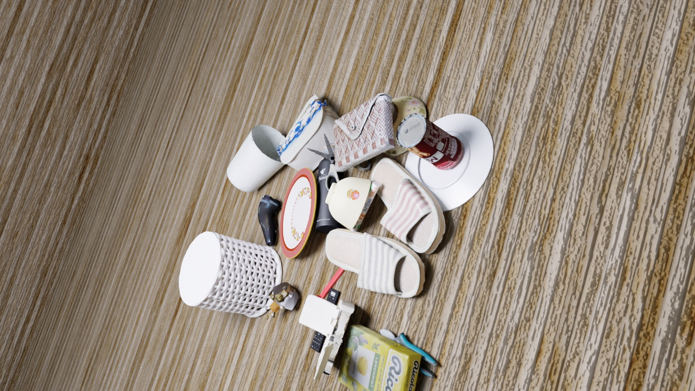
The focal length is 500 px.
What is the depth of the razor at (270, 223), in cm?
134.1
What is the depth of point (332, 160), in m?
1.16
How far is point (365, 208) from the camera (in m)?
1.08
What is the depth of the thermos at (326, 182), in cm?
119.3
